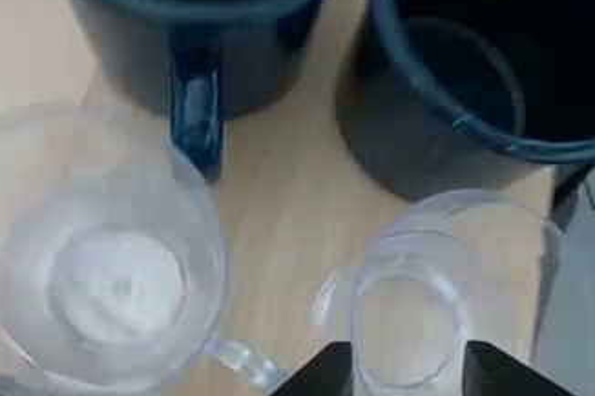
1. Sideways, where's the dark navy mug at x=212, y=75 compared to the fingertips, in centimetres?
5.4 centimetres left, approximately.
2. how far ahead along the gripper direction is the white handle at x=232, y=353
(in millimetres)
Close to 99 millimetres.
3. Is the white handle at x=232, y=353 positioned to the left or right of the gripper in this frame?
That's left.
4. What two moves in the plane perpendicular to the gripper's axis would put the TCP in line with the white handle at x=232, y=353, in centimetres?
Shift 6.0 centimetres left and 5.4 centimetres down.
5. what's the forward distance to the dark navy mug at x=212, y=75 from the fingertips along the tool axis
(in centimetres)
Estimated 7.9 centimetres.
